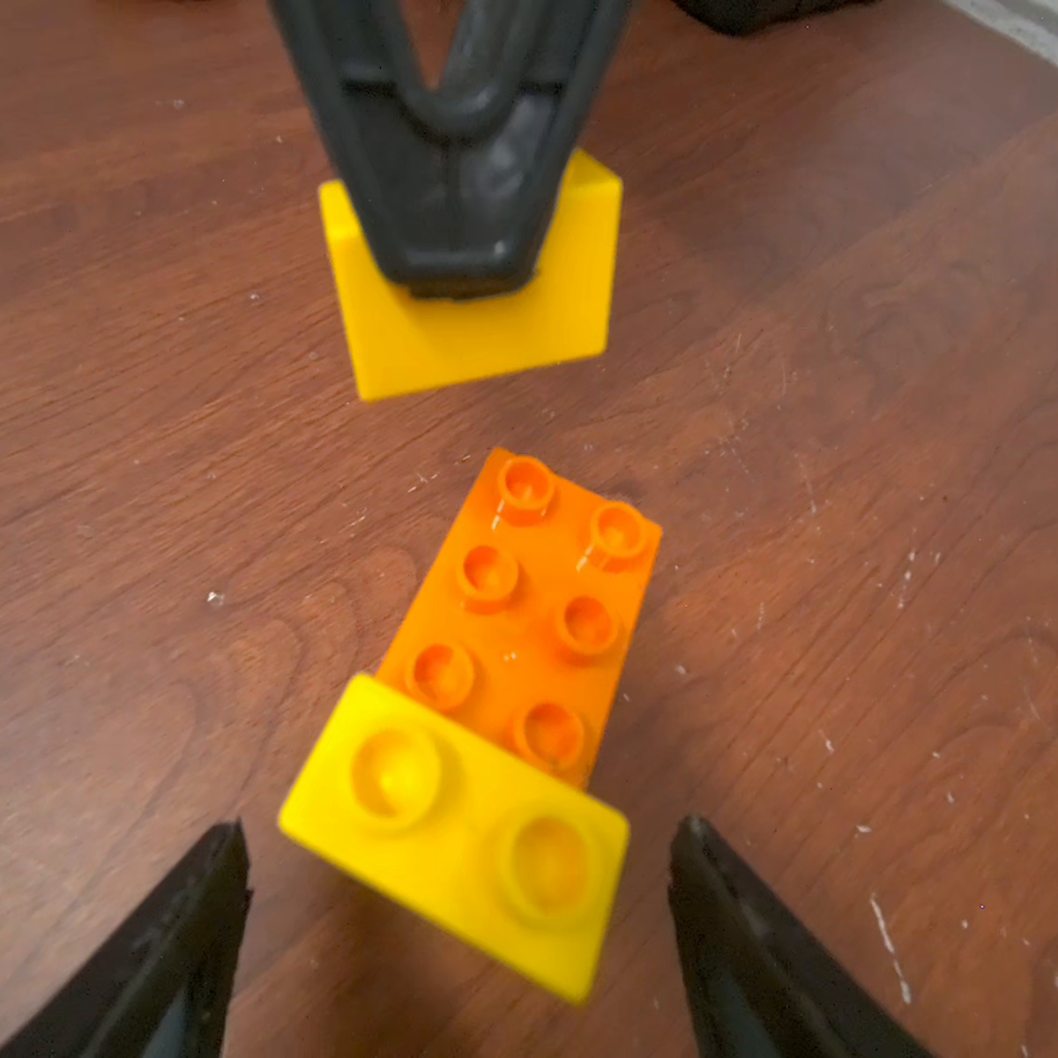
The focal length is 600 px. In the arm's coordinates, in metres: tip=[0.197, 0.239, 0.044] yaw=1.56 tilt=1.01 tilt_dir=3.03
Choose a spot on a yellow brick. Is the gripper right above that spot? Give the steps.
Yellow brick: pixel (429, 813)
Spot straight below the gripper: (465, 858)
Offset right in the image ≈ -0.010 m
Offset up in the image ≈ 0.003 m
Image right, in the arm's axes = (cos(yaw), sin(yaw)) = (cos(1.56), sin(1.56)) = (0.011, 1.000)
Image up, in the arm's axes = (-sin(yaw), cos(yaw)) = (-1.000, 0.011)
Move = offset right × image right + offset up × image up = -0.010 × (0.011, 1.000) + 0.003 × (-1.000, 0.011) = (-0.003, -0.010) m
New position = tip + move = (0.197, 0.239) + (-0.003, -0.010) = (0.194, 0.229) m
Length of the move = √((-0.003)² + (-0.010)²) = 0.010 m
Lined up (within 0.02 m)? 0.010 < 0.02, so yes
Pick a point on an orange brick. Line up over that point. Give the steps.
Orange brick: pixel (511, 641)
Spot straight below the gripper: (465, 858)
Offset right in the image ≈ 0.002 m
Offset up in the image ≈ 0.024 m
Image right, in the arm's axes = (cos(yaw), sin(yaw)) = (cos(1.56), sin(1.56)) = (0.011, 1.000)
Image up, in the arm's axes = (-sin(yaw), cos(yaw)) = (-1.000, 0.011)
Move = offset right × image right + offset up × image up = 0.002 × (0.011, 1.000) + 0.024 × (-1.000, 0.011) = (-0.024, 0.002) m
New position = tip + move = (0.197, 0.239) + (-0.024, 0.002) = (0.173, 0.241) m
Length of the move = √((-0.024)² + 0.002²) = 0.024 m
Already lined up (within 0.02 m)? 0.024 ≥ 0.02, so no
